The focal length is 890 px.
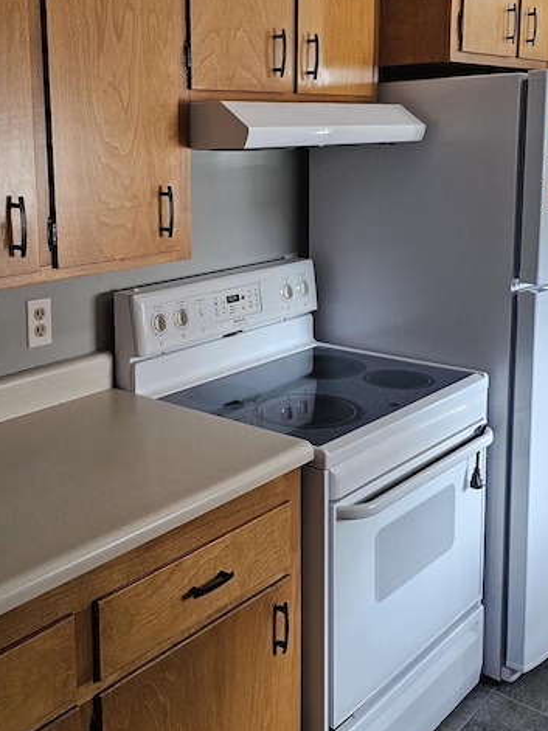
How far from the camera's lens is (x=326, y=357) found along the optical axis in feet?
8.60

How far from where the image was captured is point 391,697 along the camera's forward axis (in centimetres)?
216

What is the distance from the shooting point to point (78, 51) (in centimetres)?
167

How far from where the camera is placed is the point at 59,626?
4.48ft

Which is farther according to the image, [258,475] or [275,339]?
[275,339]

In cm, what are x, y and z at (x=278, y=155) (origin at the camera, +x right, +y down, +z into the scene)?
(1, -64, 267)

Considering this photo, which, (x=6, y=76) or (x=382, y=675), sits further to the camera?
(x=382, y=675)

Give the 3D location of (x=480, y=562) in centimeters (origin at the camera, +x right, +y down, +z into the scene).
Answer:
(56, 53, 250)

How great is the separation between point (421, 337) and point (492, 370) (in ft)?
0.74

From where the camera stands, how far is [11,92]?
1.57 metres

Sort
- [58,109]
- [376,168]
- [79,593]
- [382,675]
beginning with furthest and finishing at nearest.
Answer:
1. [376,168]
2. [382,675]
3. [58,109]
4. [79,593]

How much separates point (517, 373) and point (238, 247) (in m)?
0.85

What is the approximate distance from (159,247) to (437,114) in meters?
0.93

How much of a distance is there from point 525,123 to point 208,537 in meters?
1.36

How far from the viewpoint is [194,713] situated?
5.44 feet

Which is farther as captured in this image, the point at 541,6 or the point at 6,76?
the point at 541,6

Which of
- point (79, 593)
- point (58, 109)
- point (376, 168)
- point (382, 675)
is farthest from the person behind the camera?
point (376, 168)

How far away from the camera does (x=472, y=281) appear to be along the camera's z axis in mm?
2413

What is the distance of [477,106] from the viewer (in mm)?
2324

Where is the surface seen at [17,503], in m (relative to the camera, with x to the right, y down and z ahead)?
(-0.44, 0.23, 1.51)

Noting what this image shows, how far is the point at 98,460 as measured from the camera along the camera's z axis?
5.63ft

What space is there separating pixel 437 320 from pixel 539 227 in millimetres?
383

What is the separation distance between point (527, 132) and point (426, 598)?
3.91 ft
